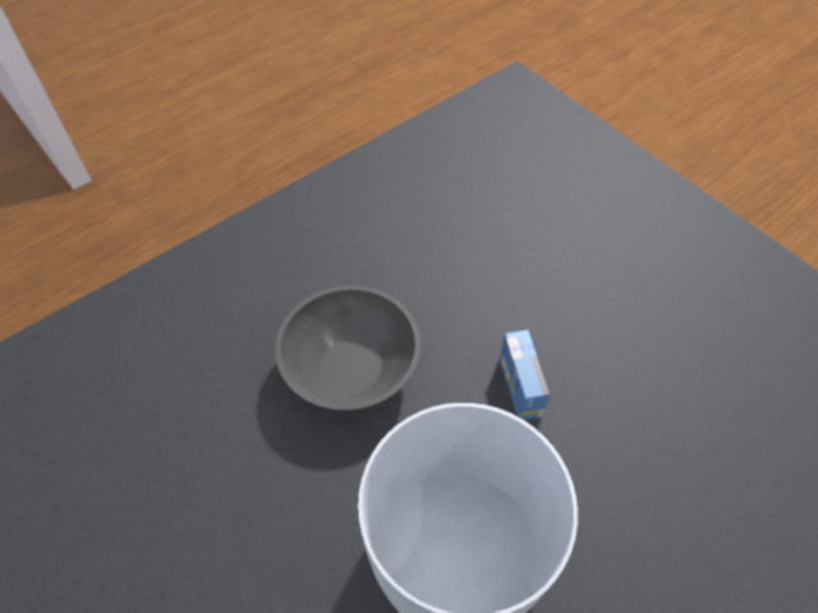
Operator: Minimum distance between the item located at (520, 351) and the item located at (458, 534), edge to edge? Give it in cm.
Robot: 4.9
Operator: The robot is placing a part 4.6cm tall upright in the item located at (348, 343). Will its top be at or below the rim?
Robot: Nope.
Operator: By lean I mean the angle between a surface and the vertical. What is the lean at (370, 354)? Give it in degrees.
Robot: 89
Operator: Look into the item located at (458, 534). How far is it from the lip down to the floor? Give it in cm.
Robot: 9.5
